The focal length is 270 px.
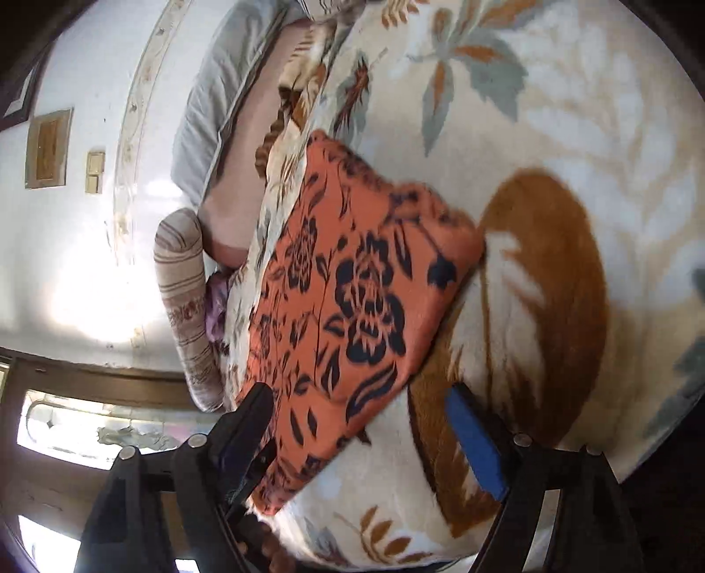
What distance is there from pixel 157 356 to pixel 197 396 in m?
0.581

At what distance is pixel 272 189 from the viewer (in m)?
0.525

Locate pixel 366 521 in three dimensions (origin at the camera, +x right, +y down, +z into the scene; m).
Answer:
(0.007, 0.165, 0.164)

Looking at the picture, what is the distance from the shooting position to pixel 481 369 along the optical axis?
0.357 feet

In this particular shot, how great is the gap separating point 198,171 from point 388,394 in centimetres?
64.5

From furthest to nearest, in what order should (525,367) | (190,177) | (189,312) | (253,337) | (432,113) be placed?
(189,312) → (190,177) → (253,337) → (432,113) → (525,367)

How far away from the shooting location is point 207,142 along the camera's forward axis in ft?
1.508

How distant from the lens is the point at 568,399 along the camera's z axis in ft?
0.238

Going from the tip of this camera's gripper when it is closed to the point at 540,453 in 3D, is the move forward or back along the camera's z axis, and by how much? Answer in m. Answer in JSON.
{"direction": "back", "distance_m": 0.067}

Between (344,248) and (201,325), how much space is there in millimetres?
757

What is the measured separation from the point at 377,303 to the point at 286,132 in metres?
0.534

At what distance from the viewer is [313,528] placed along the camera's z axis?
24.6 cm

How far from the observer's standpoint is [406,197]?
14.4 cm

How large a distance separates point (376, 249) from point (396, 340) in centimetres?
5.4

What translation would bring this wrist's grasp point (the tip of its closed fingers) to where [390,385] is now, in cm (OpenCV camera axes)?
(1.8, 0.6, 2.0)

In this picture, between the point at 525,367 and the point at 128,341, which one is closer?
the point at 525,367

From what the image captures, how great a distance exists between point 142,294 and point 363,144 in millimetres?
1269

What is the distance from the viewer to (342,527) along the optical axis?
19.3 cm

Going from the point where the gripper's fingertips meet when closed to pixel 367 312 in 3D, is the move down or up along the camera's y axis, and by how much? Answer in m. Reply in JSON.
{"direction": "up", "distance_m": 0.035}

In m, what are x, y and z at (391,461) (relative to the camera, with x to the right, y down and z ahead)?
(0.022, 0.096, 0.152)

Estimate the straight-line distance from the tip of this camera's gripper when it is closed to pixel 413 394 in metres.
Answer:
0.035

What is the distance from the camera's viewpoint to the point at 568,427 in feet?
0.230

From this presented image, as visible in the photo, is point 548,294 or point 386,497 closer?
point 548,294

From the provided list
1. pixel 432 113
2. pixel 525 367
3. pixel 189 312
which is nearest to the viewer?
pixel 525 367

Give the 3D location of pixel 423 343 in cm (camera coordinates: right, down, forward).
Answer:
(3.3, 1.7, 13.2)

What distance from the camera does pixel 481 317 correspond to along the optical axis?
112 millimetres

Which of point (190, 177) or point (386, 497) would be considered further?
point (190, 177)
